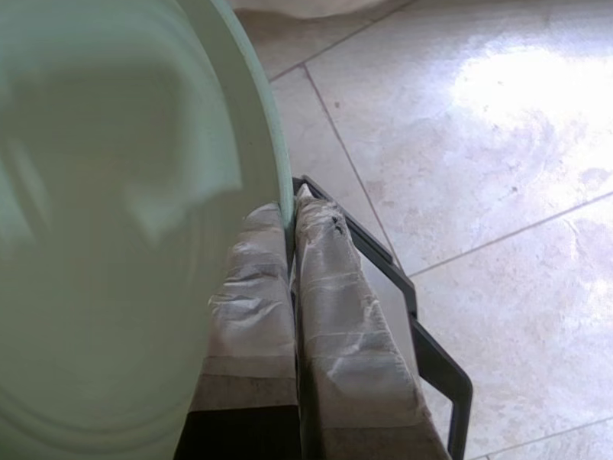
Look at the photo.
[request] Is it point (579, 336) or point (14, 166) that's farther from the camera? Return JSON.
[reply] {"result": "point (579, 336)"}
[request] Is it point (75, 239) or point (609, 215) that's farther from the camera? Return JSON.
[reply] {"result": "point (609, 215)"}
